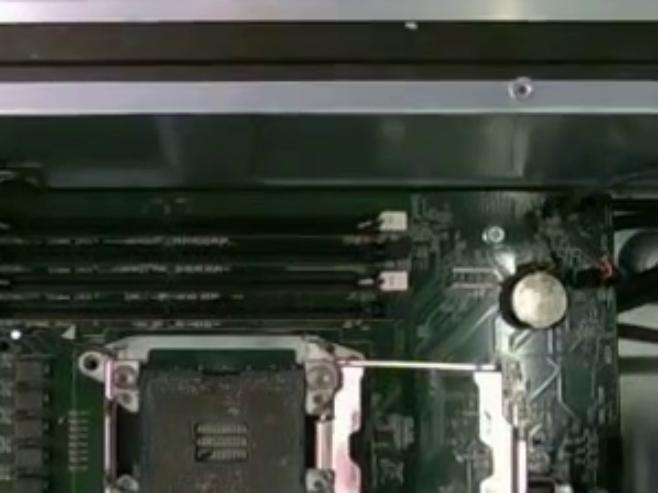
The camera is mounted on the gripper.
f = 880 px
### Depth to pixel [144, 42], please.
~17.0 centimeters

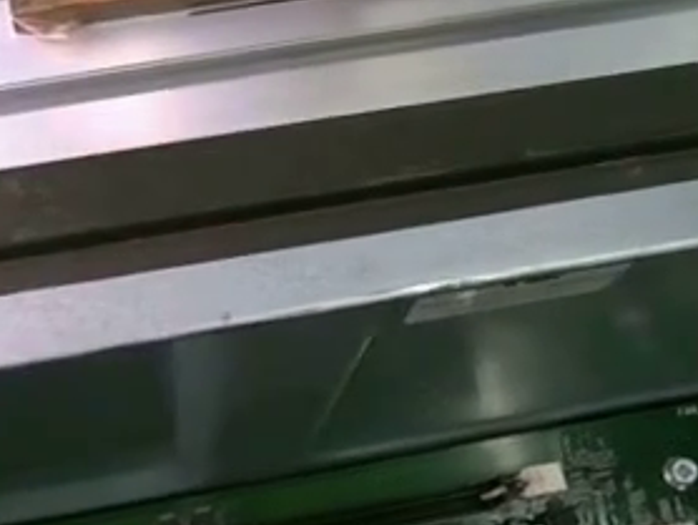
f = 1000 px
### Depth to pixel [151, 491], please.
~21.7 centimeters

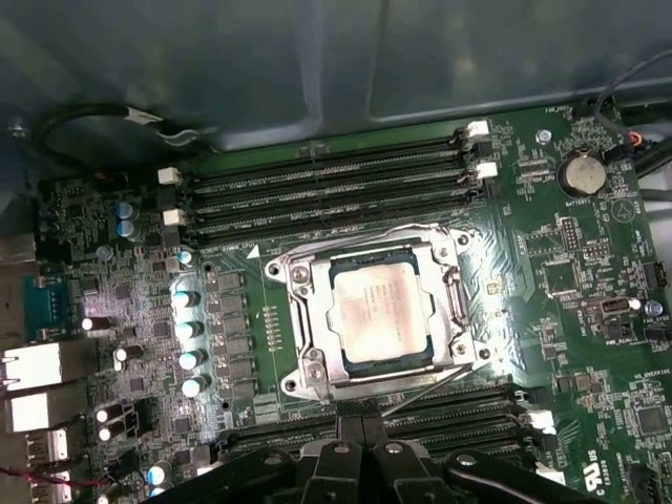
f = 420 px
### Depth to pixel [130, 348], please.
~19.3 centimeters

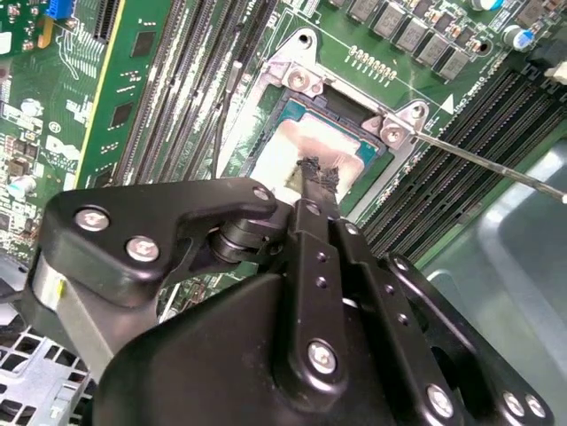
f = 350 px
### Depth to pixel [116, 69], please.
~11.9 centimeters

